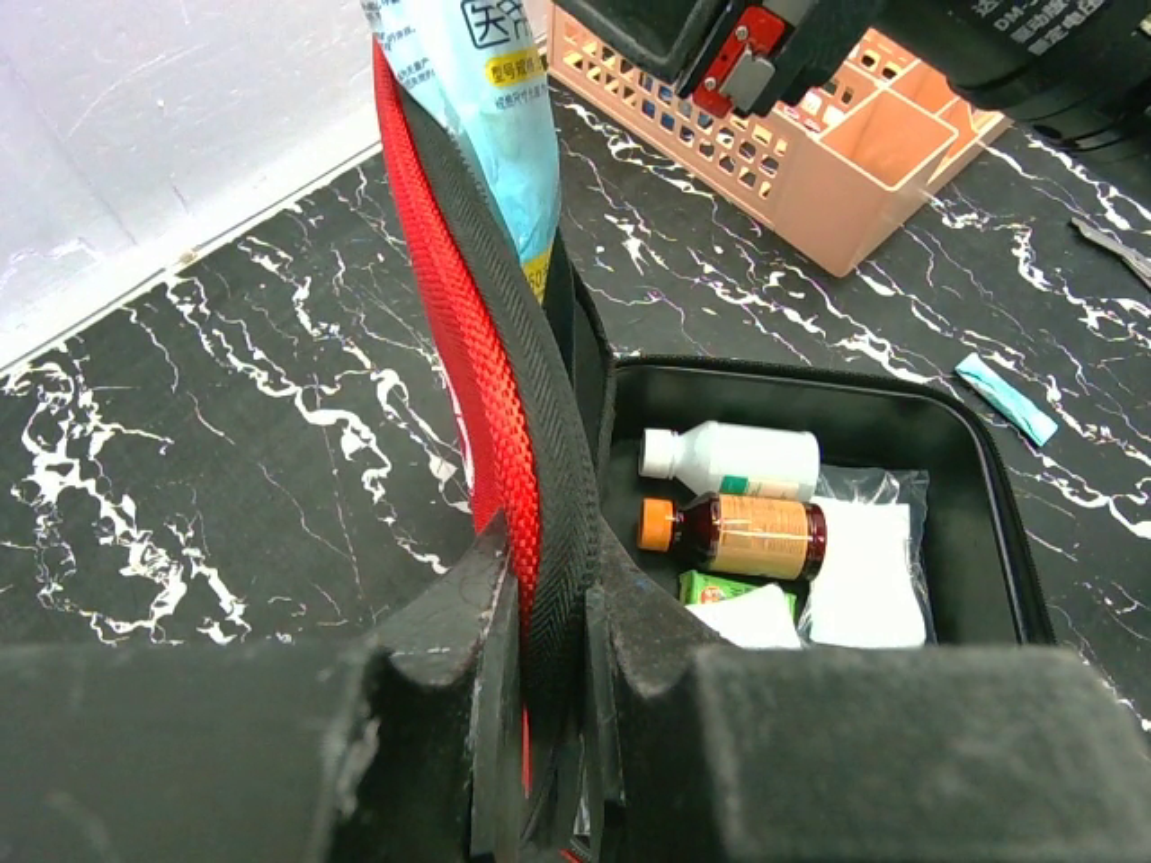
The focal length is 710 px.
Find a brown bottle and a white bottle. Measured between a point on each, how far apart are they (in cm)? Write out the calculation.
Brown bottle: at (732, 534), depth ≈ 38.1 cm
White bottle: at (729, 459), depth ≈ 40.5 cm
Gap in the image plane ≈ 4.0 cm
Depth gap = 40.5 − 38.1 = 2.4 cm
Total distance = √(gap in the image plane² + depth gap²) = √(4.0² + 2.4²) = 4.7 cm
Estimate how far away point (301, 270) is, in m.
0.515
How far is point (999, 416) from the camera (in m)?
0.479
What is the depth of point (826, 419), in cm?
40.7
